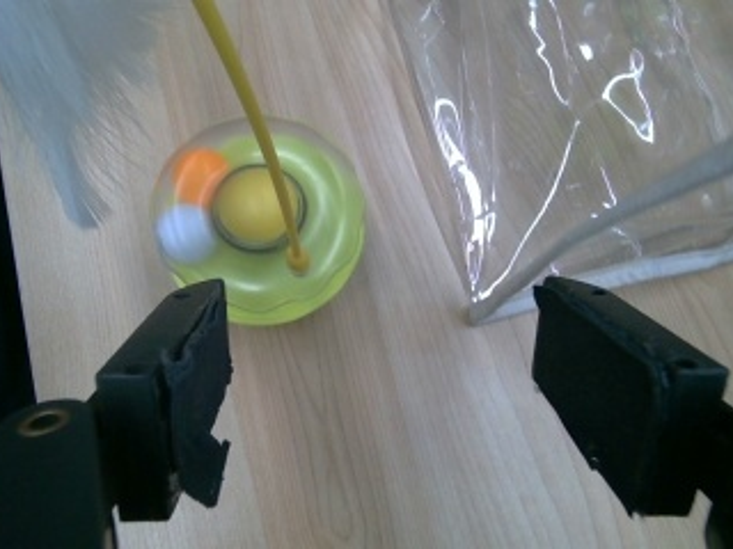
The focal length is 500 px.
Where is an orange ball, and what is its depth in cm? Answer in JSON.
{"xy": [200, 168], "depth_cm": 19.7}
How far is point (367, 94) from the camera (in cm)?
27.9
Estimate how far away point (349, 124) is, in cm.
27.3
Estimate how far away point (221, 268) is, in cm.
19.4
